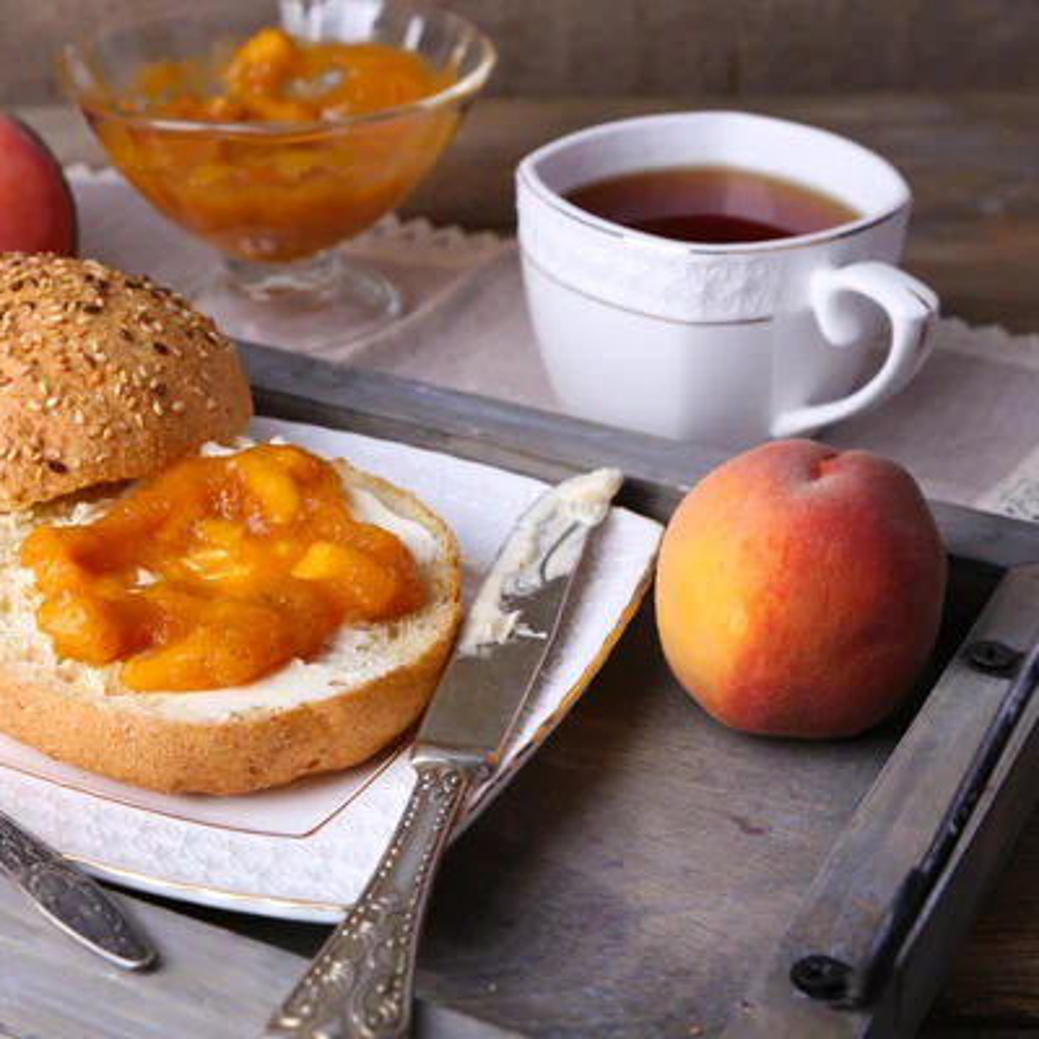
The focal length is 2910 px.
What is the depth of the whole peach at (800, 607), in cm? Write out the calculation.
Endpoints: (800, 438), (800, 739)
Actual size ≈ 6.8 cm
Size in pixels = 739 - 438 = 301 px
Depth = focal length × actual size / size in pixels = 2910 × 6.8 / 301 = 65.7 cm
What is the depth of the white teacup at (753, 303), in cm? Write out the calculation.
Endpoints: (524, 295), (937, 295)
Actual size ≈ 10.9 cm
Size in pixels = 937 - 524 = 413 px
Depth = focal length × actual size / size in pixels = 2910 × 10.9 / 413 = 76.8 cm
